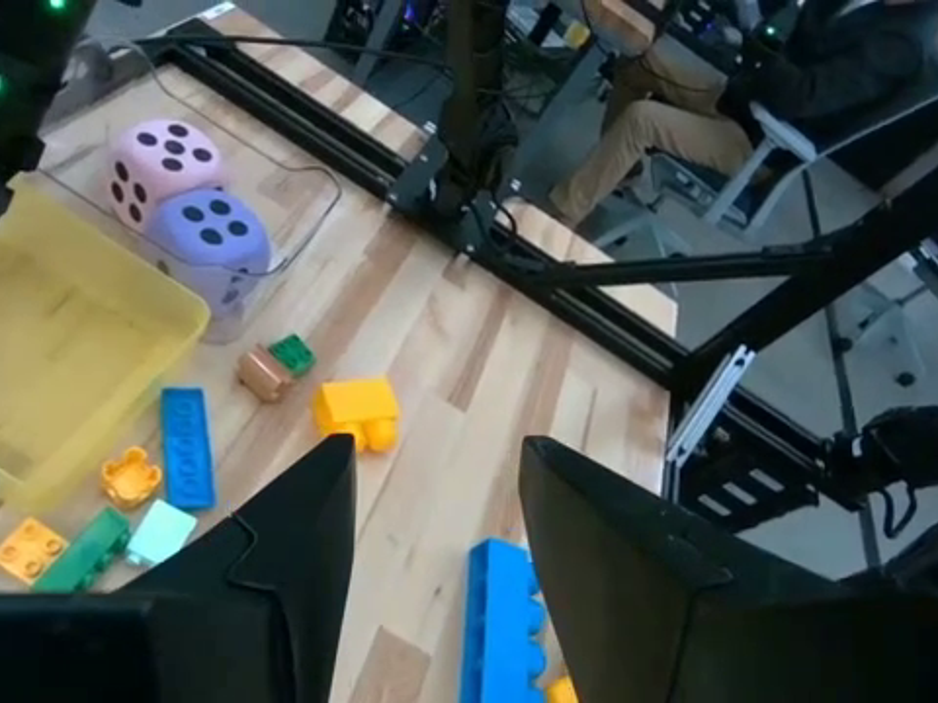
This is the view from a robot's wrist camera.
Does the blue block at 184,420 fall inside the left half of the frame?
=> Yes.
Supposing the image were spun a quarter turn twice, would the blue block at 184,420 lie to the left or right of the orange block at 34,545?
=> Left.
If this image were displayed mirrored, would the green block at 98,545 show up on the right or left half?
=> Right.
